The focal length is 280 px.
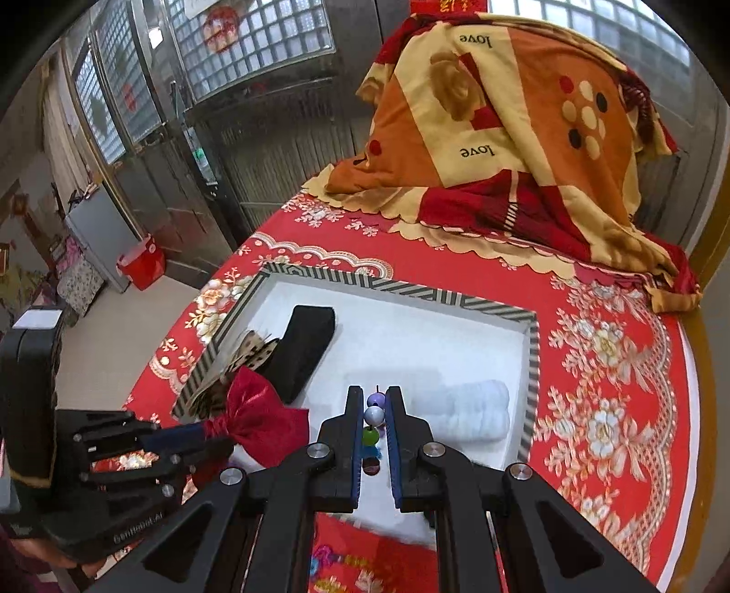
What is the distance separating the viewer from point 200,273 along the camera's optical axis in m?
1.742

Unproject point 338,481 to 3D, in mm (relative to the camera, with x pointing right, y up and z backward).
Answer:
(-8, -42, -66)

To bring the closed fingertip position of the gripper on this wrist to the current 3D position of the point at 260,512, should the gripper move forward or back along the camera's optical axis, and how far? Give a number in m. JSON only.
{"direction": "back", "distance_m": 0.070}

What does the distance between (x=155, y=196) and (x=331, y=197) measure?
1.585m

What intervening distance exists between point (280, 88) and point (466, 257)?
71.6 centimetres

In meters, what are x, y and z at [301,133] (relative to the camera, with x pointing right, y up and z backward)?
(-0.196, 0.561, -0.675)

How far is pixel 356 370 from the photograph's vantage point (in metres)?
0.279

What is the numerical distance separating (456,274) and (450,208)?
0.393ft

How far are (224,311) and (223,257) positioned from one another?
1.188 metres

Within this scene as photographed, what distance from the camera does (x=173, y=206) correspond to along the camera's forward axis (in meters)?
1.226

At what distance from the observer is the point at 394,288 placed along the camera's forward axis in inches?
11.87

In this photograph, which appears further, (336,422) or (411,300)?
(411,300)

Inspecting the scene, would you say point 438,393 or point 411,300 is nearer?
point 438,393

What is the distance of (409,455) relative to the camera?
7.5 cm

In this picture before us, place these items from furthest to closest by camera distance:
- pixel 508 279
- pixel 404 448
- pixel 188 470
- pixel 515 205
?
pixel 515 205 > pixel 508 279 > pixel 188 470 > pixel 404 448

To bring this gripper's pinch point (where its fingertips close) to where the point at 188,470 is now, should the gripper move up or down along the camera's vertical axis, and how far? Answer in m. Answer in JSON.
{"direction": "down", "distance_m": 0.051}

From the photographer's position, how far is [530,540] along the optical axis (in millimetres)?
38

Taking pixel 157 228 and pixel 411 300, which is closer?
pixel 411 300

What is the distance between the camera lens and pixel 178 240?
155.6 cm

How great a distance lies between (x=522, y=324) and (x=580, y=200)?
0.240m

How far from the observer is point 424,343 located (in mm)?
285

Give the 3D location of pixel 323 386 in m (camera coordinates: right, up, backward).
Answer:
(-0.044, -0.063, -0.273)

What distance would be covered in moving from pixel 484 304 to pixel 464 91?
0.369 m

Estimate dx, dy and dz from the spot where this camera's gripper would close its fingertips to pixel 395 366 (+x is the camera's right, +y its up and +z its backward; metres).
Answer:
(0.027, -0.005, -0.146)

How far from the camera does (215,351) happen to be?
291mm

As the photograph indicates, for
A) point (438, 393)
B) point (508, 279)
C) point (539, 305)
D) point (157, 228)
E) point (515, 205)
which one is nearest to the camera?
point (438, 393)

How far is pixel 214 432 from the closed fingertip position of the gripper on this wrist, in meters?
0.124
